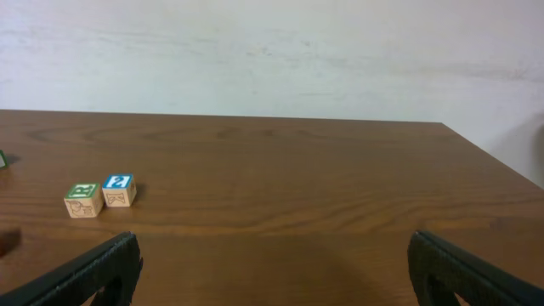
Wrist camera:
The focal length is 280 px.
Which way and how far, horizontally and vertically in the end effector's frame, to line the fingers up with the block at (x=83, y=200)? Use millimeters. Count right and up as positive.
[-218, -113]
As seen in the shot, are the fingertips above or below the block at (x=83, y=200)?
Below
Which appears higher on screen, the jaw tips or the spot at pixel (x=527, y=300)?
The jaw tips
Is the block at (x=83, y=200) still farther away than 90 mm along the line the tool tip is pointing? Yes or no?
Yes
